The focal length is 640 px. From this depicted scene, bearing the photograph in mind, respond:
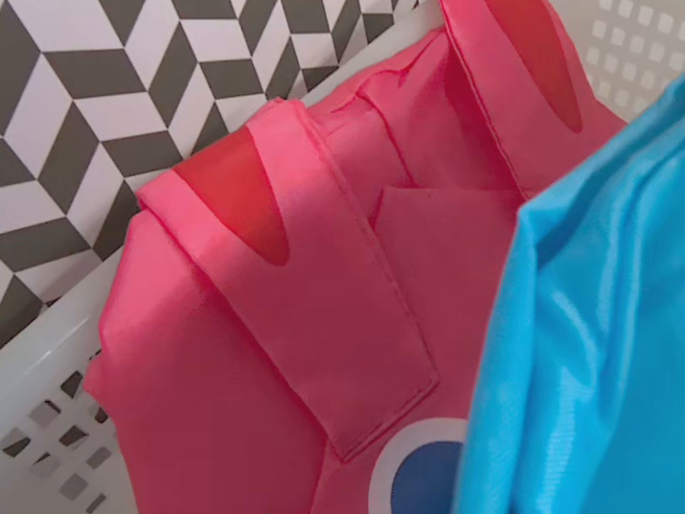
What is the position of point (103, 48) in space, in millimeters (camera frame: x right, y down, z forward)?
(-87, -74, 242)

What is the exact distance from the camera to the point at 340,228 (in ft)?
0.897

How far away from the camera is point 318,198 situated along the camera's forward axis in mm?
275

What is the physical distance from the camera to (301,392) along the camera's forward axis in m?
0.264

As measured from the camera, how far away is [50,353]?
0.874 feet

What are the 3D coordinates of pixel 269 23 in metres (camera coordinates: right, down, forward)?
(-0.033, -0.103, 0.296)

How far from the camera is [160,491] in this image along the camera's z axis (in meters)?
0.255

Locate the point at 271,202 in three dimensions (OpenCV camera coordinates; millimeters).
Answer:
(-28, -23, 275)

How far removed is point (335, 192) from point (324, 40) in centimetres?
9.7

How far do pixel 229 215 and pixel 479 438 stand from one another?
201 mm

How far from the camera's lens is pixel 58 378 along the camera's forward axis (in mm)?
273

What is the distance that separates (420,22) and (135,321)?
0.622 ft

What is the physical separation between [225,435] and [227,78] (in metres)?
0.143

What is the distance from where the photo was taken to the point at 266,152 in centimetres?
28.0

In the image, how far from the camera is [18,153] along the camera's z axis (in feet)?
0.787

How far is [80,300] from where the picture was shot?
27.2 centimetres

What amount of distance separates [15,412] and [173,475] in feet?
0.212
